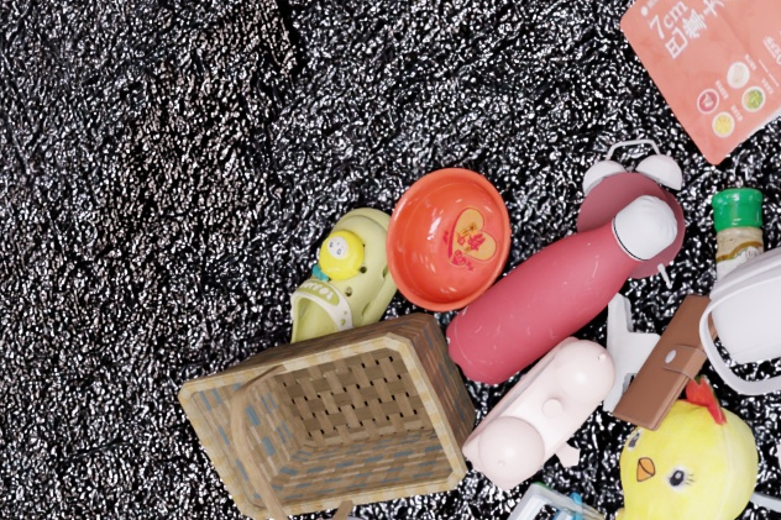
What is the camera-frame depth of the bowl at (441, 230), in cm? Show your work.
Edges: (448, 167), (448, 311)
True span across the view ≈ 13.1 cm
Span in the image = 311 − 167 = 144 px
Focal length ≈ 1130 px
Depth = focal length × true span / span in the image = 1130 × 13.1 / 144 = 102.8 cm
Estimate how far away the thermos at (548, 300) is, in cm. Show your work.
Edges: (457, 365), (669, 208)
True span across the view ≈ 21.8 cm
Span in the image = √((669 − 457)² + (365 − 208)²) = 264 px
Depth = focal length × true span / span in the image = 1130 × 21.8 / 264 = 93.3 cm
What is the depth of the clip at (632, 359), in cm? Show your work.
Edges: (618, 293), (612, 412)
True span across the view ≈ 10.1 cm
Span in the image = √((618 − 612)² + (412 − 293)²) = 119 px
Depth = focal length × true span / span in the image = 1130 × 10.1 / 119 = 95.9 cm
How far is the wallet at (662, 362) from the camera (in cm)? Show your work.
Edges: (708, 299), (629, 423)
True span across the view ≈ 11.8 cm
Span in the image = √((708 − 629)² + (423 − 299)²) = 147 px
Depth = focal length × true span / span in the image = 1130 × 11.8 / 147 = 90.7 cm
